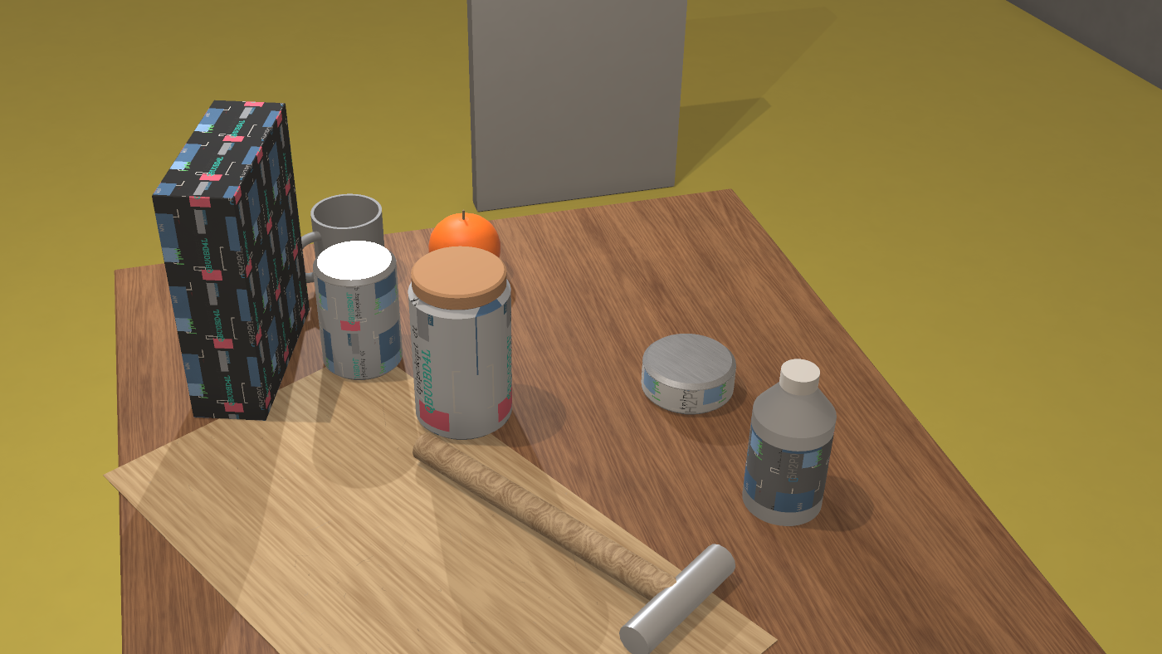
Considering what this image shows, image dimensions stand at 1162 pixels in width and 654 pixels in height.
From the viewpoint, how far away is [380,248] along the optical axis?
1191 millimetres

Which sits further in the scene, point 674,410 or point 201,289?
point 674,410

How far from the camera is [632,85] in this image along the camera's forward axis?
2.70 metres

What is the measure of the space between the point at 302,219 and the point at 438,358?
172.1 cm

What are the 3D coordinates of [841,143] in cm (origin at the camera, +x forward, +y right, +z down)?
(306.5, 60.8, -42.7)

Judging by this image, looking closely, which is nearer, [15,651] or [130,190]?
[15,651]

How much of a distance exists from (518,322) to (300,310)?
0.21 metres

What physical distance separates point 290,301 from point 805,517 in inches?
20.16

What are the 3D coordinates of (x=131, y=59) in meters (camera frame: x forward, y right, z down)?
(3.373, -1.155, -0.688)

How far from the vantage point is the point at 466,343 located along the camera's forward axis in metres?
1.08

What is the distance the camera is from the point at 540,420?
1169 mm

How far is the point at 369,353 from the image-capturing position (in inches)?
46.86

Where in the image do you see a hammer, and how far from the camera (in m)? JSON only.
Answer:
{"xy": [591, 547], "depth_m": 1.006}

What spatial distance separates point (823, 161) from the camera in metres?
2.99

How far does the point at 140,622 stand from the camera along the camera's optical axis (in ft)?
3.17

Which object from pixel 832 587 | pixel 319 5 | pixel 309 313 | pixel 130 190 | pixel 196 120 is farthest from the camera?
pixel 319 5

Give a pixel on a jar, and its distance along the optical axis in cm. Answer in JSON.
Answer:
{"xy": [461, 342], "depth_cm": 107.6}

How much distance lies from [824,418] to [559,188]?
182.4 cm

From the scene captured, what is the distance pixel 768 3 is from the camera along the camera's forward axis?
3.79 meters
